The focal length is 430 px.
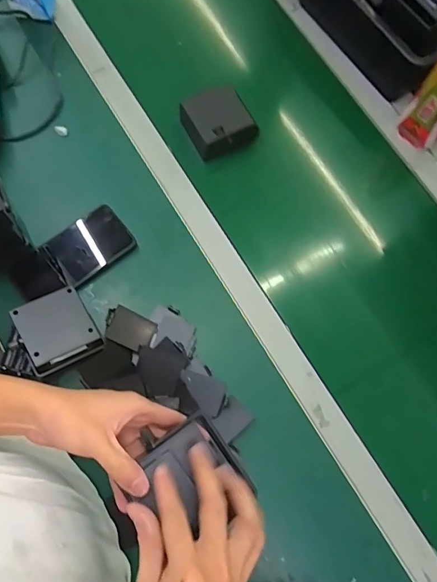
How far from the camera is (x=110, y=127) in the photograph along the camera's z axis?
69.0cm

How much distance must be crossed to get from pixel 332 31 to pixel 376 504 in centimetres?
72.0

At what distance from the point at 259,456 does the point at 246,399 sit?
0.08m

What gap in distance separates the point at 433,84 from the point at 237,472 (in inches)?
22.70

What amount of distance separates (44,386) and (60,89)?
518mm

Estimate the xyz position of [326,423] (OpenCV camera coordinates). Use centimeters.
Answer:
(13.7, 17.4, 54.3)

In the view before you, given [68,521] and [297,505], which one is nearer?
[68,521]

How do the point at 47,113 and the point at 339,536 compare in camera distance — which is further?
the point at 47,113

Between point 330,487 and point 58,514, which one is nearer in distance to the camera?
point 58,514

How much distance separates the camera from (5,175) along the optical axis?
67.1 cm

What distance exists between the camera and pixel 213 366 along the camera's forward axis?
0.64 m

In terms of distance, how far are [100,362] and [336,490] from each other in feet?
1.10

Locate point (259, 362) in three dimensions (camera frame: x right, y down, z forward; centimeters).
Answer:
(5.8, 11.0, 62.6)

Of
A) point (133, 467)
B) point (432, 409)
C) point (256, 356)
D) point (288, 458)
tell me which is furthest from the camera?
point (432, 409)

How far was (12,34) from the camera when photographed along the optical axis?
2.406ft

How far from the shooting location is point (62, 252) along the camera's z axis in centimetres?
58.6

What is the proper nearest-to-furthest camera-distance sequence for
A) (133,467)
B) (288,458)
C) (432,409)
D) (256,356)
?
1. (133,467)
2. (288,458)
3. (256,356)
4. (432,409)

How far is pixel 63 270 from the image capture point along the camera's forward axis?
1.901 feet

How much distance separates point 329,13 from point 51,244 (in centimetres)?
58.0

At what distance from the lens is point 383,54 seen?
67.8 cm

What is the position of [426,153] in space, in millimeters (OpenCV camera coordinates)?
(317, -205, 702)

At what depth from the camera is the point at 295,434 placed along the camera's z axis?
1.901 feet

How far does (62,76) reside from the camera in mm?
700
